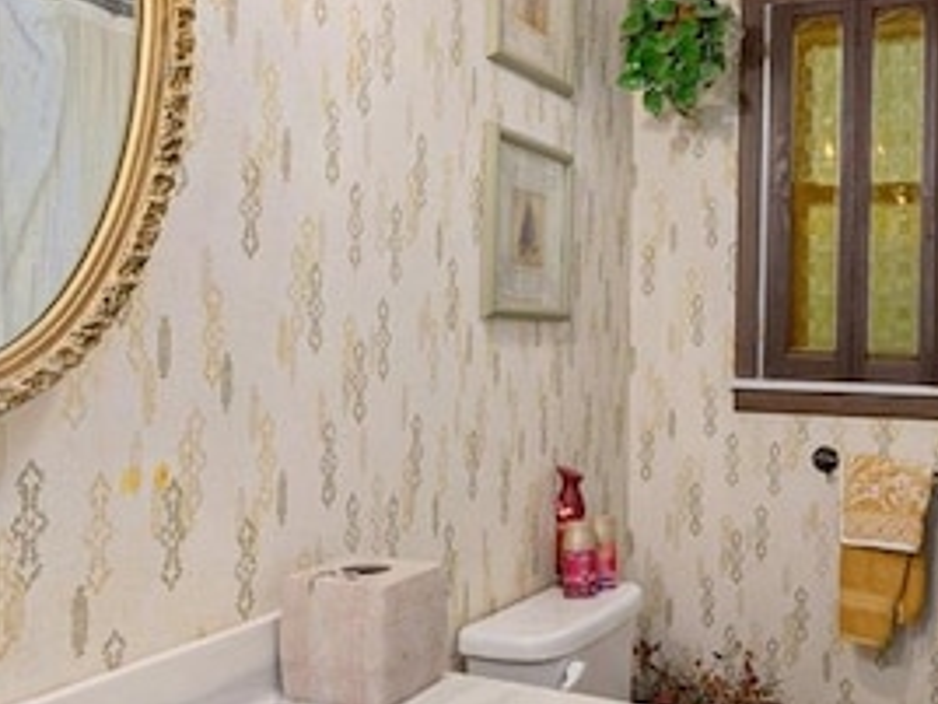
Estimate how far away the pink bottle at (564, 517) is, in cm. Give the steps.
Edges: (561, 464), (559, 585)
Actual size ≈ 26.0 cm
Apparent size = √((561 - 559)² + (585 - 464)²) = 121 px
Focal length ≈ 1010 px
Depth = focal length · actual size / apparent size = 1010 · 26.0 / 121 = 217.0 cm
